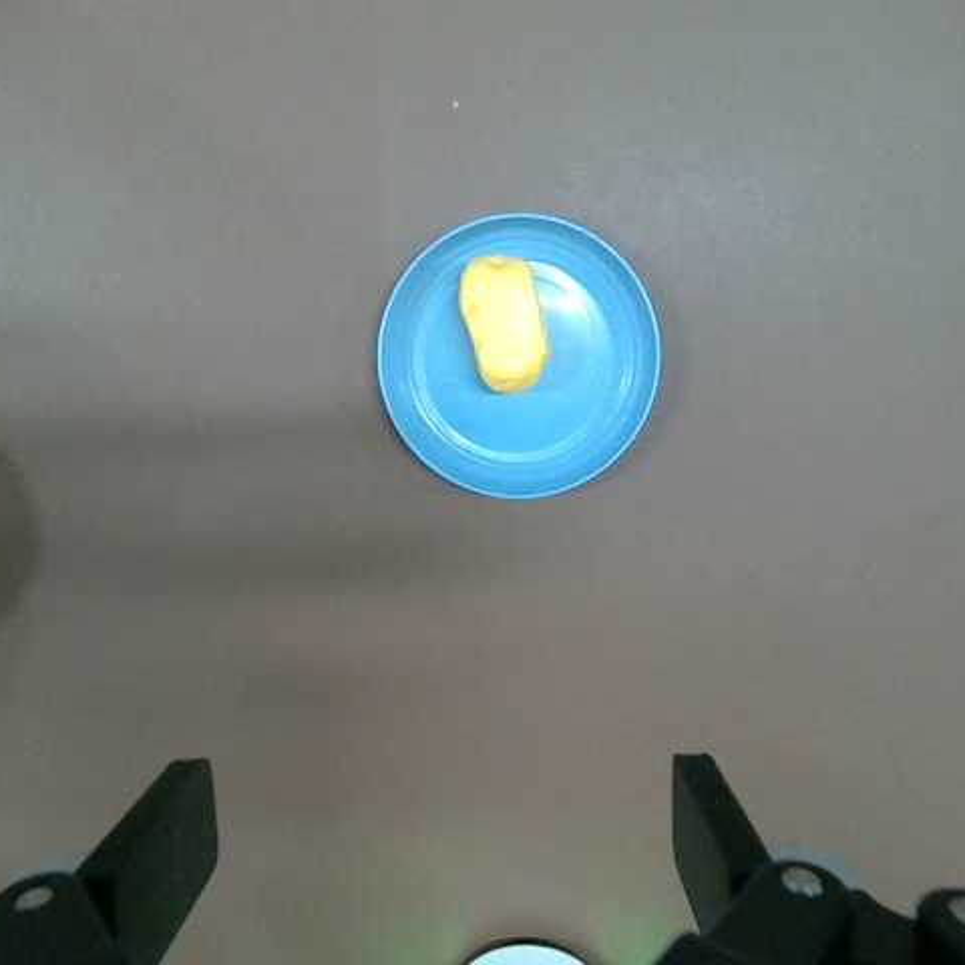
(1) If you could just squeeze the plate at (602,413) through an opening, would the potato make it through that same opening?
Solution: Yes
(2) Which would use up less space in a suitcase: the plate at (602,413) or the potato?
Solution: The potato
